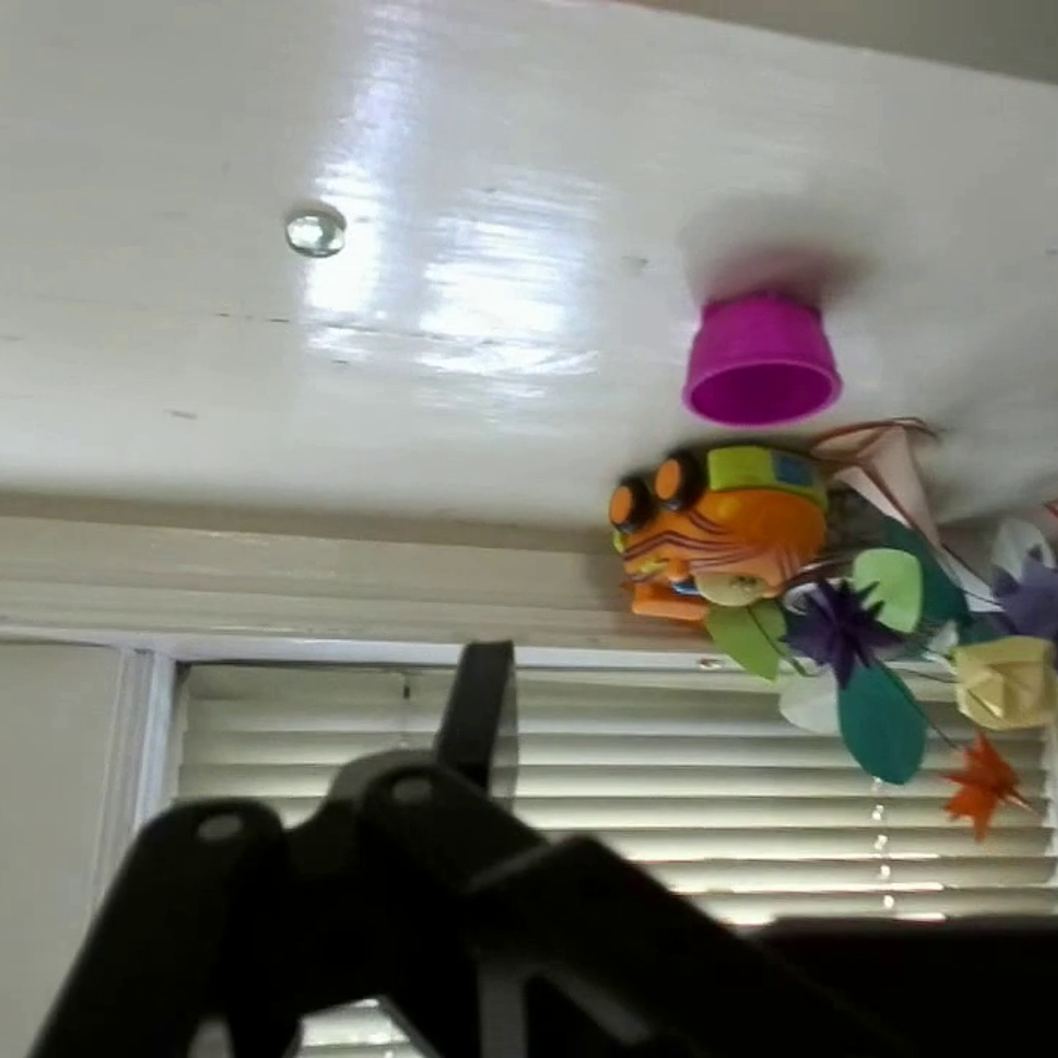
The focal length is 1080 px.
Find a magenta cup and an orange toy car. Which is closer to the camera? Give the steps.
Magenta cup: at (757, 340), depth ~ 38.5 cm
Orange toy car: at (719, 523), depth ~ 52.6 cm
Comparison: 38.5 < 52.6
Closer to the camera: magenta cup
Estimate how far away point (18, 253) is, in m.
0.372
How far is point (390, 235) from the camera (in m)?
0.363
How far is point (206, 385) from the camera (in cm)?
46.7
